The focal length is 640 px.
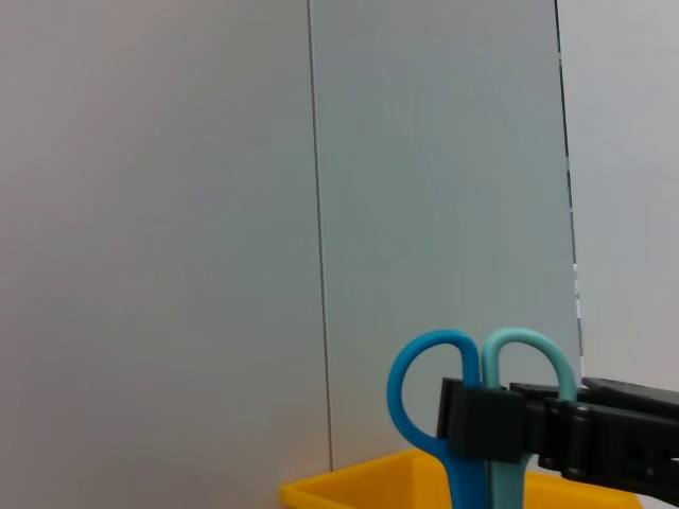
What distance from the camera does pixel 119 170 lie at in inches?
15.51

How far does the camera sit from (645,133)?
2.318 ft

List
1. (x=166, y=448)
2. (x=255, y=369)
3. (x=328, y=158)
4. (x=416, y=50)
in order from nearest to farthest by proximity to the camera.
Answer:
(x=166, y=448) → (x=255, y=369) → (x=328, y=158) → (x=416, y=50)

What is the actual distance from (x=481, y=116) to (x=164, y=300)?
0.40m

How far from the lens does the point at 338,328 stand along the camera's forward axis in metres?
0.51

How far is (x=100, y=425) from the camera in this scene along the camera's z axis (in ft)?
1.23

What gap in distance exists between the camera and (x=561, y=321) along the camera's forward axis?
2.405 ft

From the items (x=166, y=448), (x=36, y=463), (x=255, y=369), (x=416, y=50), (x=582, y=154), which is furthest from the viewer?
(x=582, y=154)

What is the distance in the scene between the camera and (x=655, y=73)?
2.292ft

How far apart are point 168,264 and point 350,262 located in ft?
0.53

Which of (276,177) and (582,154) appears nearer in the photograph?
(276,177)

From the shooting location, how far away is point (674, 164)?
689 millimetres

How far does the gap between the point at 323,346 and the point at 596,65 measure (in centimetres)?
48.6

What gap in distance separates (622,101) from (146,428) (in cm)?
61.0

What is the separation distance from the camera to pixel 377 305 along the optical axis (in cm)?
53.6

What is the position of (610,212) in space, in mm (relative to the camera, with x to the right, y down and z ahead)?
(313, -50, 733)

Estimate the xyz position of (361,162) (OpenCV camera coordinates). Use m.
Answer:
(0.024, -0.078, 0.536)

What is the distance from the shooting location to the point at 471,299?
0.62 m

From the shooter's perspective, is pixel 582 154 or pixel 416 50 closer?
pixel 416 50

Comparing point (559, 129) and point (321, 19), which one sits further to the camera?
point (559, 129)

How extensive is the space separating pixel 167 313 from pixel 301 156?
0.16m

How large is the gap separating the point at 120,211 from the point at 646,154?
1.869ft

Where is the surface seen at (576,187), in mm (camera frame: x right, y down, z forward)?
(284, -81, 756)
